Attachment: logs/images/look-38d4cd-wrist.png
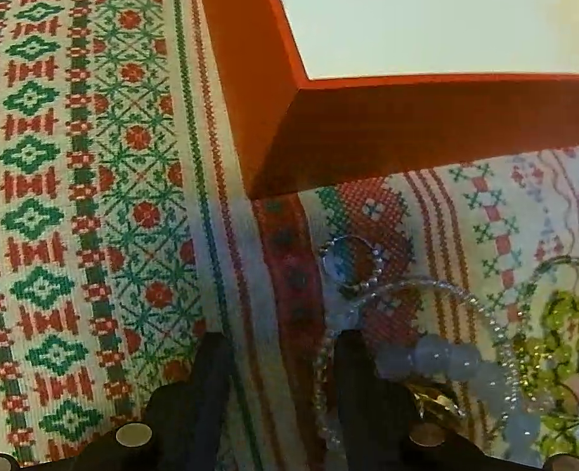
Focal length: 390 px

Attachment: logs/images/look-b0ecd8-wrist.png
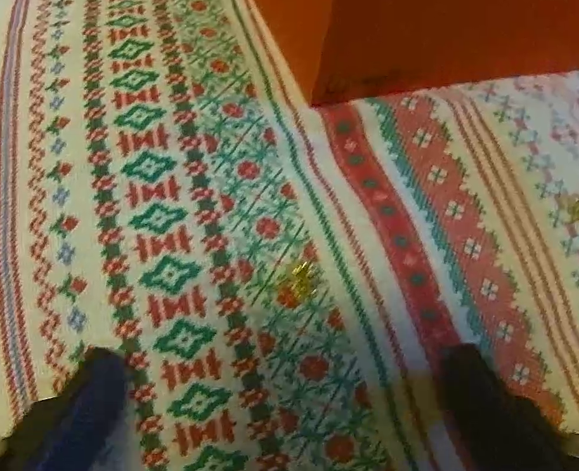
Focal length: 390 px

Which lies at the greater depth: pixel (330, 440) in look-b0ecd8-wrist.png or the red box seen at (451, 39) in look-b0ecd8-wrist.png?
The red box seen at (451, 39) in look-b0ecd8-wrist.png.
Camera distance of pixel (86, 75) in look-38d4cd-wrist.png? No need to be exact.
5 inches.
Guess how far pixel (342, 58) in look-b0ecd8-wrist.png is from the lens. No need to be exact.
6 inches.
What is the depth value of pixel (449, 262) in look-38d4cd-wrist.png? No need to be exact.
6 inches.
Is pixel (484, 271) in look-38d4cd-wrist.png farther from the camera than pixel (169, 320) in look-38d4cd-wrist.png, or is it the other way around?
Pixel (484, 271) in look-38d4cd-wrist.png.
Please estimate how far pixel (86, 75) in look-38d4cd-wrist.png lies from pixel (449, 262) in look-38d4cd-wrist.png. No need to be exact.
5 inches.
